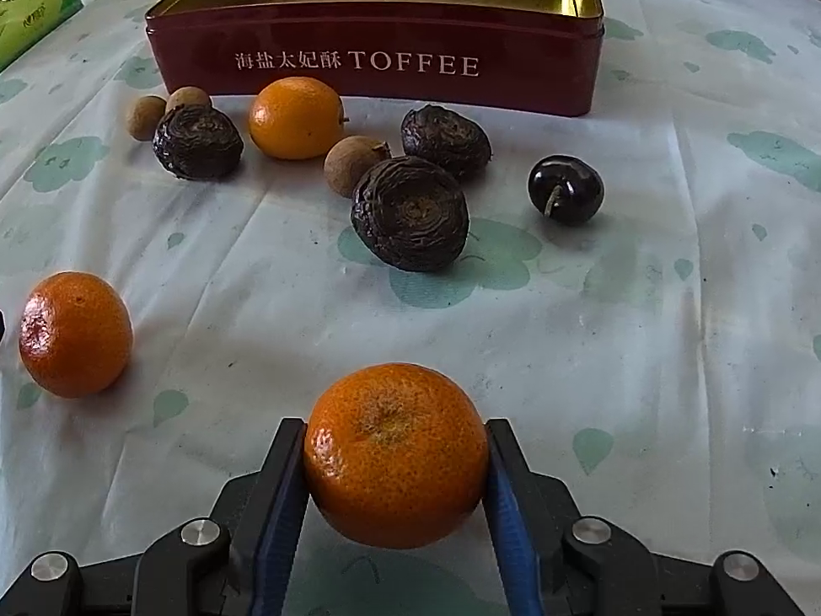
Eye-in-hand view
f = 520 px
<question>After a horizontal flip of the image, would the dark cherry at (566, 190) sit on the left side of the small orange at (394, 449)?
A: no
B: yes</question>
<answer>B</answer>
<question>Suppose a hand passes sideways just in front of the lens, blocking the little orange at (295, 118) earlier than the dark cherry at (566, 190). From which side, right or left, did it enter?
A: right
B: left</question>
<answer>B</answer>
